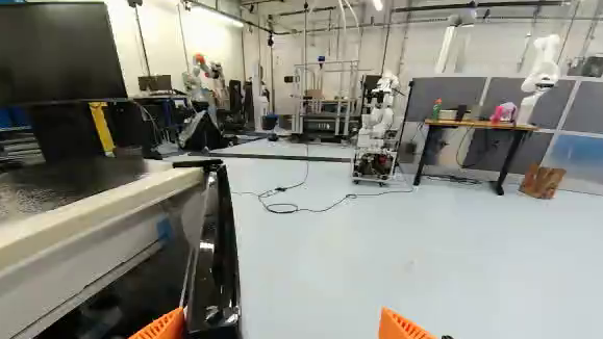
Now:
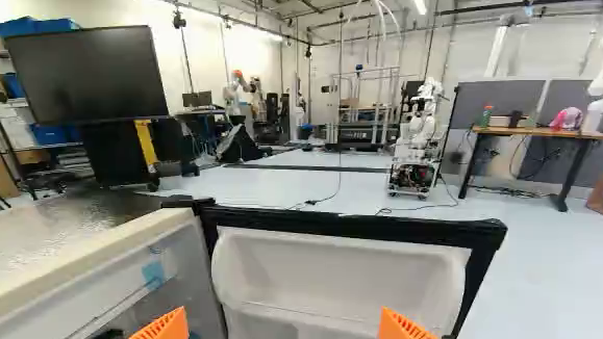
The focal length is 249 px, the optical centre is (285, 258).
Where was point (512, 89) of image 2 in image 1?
[459, 85]
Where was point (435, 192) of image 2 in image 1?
[394, 180]
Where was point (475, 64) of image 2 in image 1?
[427, 61]
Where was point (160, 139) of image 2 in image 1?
[118, 124]
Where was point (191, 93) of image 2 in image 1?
[147, 76]
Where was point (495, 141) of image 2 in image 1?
[444, 133]
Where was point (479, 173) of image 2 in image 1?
[430, 162]
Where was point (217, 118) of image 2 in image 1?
[177, 103]
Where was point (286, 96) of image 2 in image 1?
[249, 84]
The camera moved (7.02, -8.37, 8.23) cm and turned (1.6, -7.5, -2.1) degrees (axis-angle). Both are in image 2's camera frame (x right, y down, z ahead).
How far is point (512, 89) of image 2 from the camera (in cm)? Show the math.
Match in image 1: (459, 85)
Lens distortion: too large to triangulate
Depth ≈ 259.0 cm
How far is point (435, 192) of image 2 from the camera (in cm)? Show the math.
Match in image 1: (394, 180)
Lens distortion: small
With the camera's turn undone = (394, 180) rotated by (-1.6, 7.5, 2.1) degrees = (437, 187)
Disparity in y = 187 - 192 = -5 px, too small to triangulate
Depth ≈ 315.8 cm
